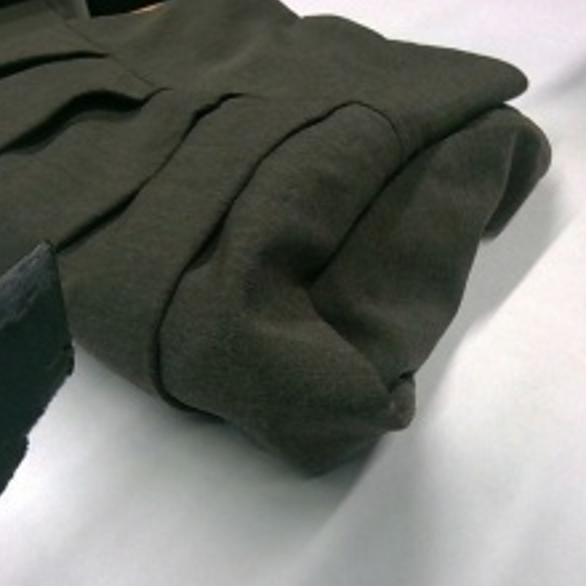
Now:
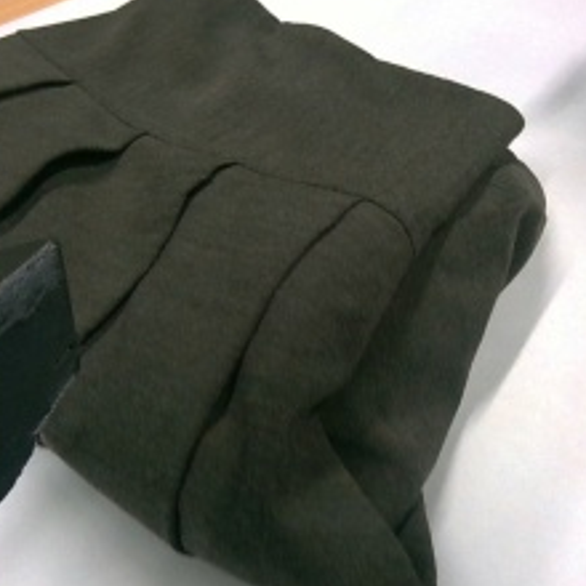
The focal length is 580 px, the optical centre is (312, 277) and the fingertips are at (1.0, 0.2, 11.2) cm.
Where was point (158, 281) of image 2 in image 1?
[162, 175]
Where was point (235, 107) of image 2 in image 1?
[251, 70]
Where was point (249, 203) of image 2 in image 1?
[248, 114]
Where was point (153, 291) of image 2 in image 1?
[156, 183]
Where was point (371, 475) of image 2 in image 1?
[355, 340]
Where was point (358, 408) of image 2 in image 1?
[344, 287]
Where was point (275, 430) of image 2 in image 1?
[249, 250]
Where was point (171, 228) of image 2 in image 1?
[179, 140]
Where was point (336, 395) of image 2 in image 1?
[319, 260]
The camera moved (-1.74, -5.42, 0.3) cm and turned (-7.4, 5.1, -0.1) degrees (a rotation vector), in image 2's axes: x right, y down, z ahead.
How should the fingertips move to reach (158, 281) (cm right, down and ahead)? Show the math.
Match in image 1: (162, 175)
Lens distortion: small
Corrected for the turn = (162, 175) rotated by (7.4, -5.1, 0.1) degrees = (100, 91)
Disparity in y = 91 - 281 = -190 px
Pixels from centre = 91 - 277 = -186 px
Depth = (focal length · move down - pixels from centre · move ahead) / disparity = (580 · (-5.42) - (-186) · 0.3) / (-190) = (-3143.6 - (-55.8)) / (-190) = -3087.8 / (-190) = 16.3 cm
Right of the camera = (x - centre x) · depth / focal length = (158 - 312) · 16.3 / 580 = -4.3 cm
Down from the camera = (y - centre y) · depth / focal length = (281 - 277) · 16.3 / 580 = 0.1 cm
From the fingertips = (right, down, depth) - fingertips = (-4.3, 0.1, 16.3) - (1.0, 0.2, 11.2) = (-5.3, -0.1, 5.1) cm
If I closed now, would that point be between the fingertips? no
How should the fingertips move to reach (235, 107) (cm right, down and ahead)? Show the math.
Match in image 1: (251, 70)
Lens distortion: small
Corrected for the turn = (251, 70) rotated by (7.4, -5.1, 0.1) degrees = (193, -23)
Disparity in y = -23 - 107 = -130 px
Pixels from centre = -23 - 277 = -300 px
Depth = (focal length · move down - pixels from centre · move ahead) / disparity = (580 · (-5.42) - (-300) · 0.3) / (-130) = (-3143.6 - (-90)) / (-130) = -3053.6 / (-130) = 23.5 cm
Right of the camera = (x - centre x) · depth / focal length = (235 - 312) · 23.5 / 580 = -3.1 cm
Down from the camera = (y - centre y) · depth / focal length = (107 - 277) · 23.5 / 580 = -6.9 cm
From the fingertips = (right, down, depth) - fingertips = (-3.1, -6.9, 23.5) - (1.0, 0.2, 11.2) = (-4.1, -7.1, 12.3) cm
If I closed now, would that point be between the fingertips? no
